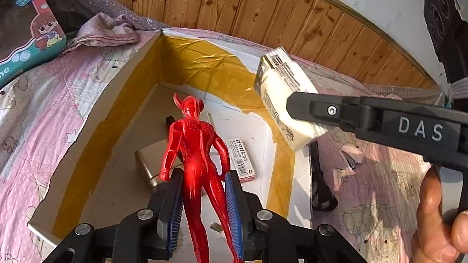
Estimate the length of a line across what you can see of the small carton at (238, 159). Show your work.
True size: about 7.0 cm
Endpoints: (231, 139), (247, 181)
Size in pixels = sqrt((247 - 231)^2 + (181 - 139)^2) = 45 px
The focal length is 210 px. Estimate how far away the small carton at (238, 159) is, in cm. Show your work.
Distance = focal length * true size / size in pixels = 210 * 7.0 / 45 = 32.7 cm
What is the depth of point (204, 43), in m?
0.295
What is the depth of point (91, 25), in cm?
38.2
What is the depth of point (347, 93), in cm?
54.0
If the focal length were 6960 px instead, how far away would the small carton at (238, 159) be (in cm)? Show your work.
Distance = focal length * true size / size in pixels = 6960 * 7.0 / 45 = 1082.7 cm
